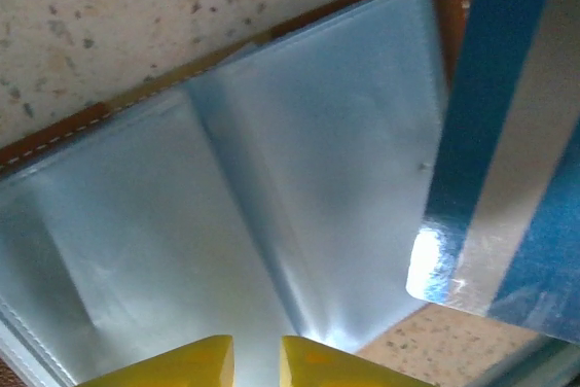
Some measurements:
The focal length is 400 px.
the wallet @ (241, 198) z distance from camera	0.092 m.
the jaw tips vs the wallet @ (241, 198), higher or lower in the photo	Lower.
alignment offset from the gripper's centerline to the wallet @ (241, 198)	Left 0.004 m, up 0.033 m.
